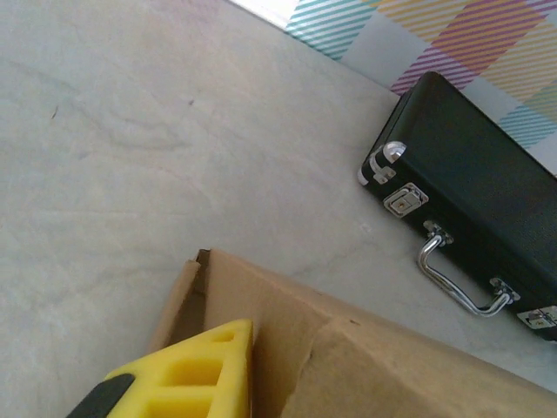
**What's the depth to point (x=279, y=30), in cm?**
45.2 cm

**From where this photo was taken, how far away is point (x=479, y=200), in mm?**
339 mm

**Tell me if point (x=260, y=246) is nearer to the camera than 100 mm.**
No

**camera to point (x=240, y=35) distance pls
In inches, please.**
15.9 in

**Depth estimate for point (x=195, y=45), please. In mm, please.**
363 mm

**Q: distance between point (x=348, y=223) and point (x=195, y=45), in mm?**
247 mm

